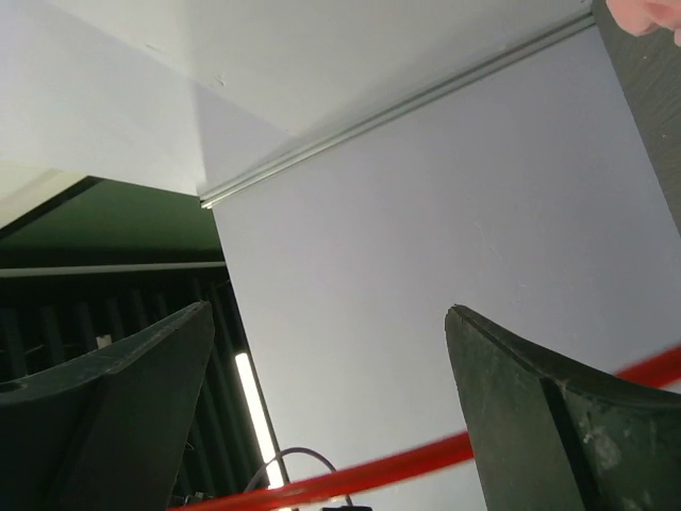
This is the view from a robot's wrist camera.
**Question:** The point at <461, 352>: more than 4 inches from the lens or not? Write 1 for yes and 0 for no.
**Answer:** 1

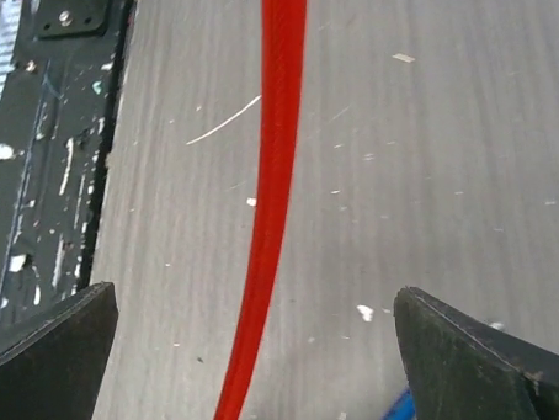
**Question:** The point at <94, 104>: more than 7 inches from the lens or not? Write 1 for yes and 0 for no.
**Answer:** 1

